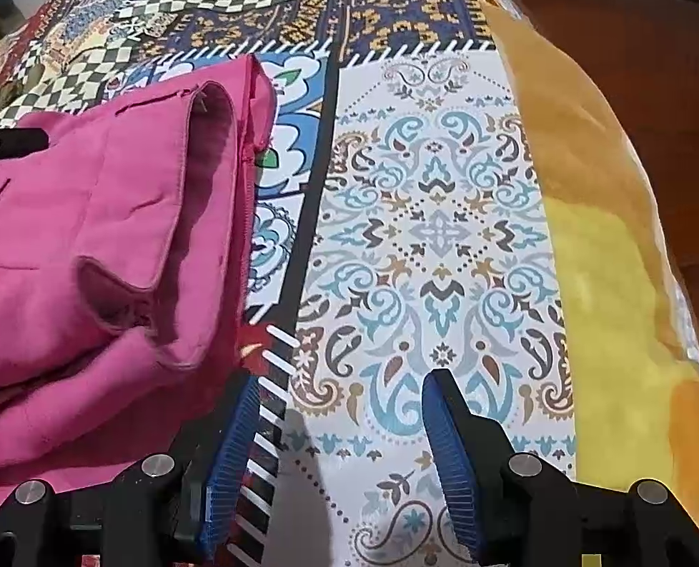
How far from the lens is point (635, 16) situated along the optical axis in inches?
45.29

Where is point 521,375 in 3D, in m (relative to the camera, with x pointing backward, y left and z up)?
(-0.142, -0.059, -0.032)

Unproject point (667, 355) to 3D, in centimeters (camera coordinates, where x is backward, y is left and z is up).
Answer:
(-16.3, -14.6, -3.4)

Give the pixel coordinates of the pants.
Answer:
[65,267]

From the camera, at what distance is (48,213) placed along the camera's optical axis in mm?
167

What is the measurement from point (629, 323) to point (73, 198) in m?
0.25

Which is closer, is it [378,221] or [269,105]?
[378,221]

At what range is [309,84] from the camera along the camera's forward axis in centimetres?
25.3

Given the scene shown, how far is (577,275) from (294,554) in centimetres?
14.8

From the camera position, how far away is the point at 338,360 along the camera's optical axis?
0.502 feet

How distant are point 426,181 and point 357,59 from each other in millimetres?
113

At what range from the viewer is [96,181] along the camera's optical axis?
17.1 cm

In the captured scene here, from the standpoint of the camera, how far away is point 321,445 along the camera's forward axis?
0.14 metres

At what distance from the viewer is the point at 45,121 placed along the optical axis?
23.1 centimetres

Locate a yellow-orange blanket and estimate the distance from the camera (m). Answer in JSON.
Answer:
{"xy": [635, 267], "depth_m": 0.190}

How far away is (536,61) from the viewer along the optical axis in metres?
0.24

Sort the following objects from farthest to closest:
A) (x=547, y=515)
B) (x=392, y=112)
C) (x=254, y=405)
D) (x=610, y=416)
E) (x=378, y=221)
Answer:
(x=392, y=112) > (x=378, y=221) > (x=610, y=416) > (x=254, y=405) > (x=547, y=515)

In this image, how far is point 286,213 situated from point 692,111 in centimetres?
132.7

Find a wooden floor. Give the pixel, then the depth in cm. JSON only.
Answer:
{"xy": [672, 101], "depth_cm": 94.4}

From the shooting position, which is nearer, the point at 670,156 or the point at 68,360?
the point at 68,360
